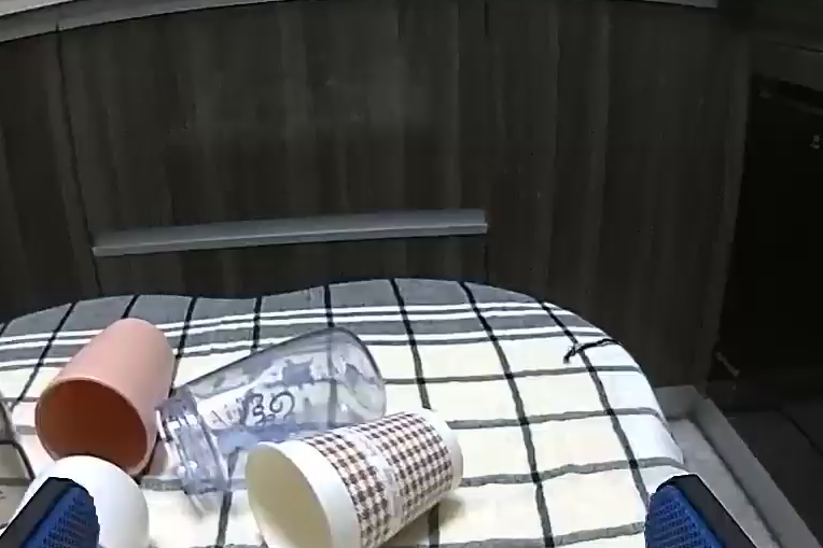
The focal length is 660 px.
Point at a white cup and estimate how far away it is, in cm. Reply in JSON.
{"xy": [334, 493], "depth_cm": 27.5}
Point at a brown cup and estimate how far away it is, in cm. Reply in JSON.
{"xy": [100, 406], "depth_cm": 36.0}
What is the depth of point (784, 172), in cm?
77.8
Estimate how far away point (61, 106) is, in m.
0.848
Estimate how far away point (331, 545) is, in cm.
27.8
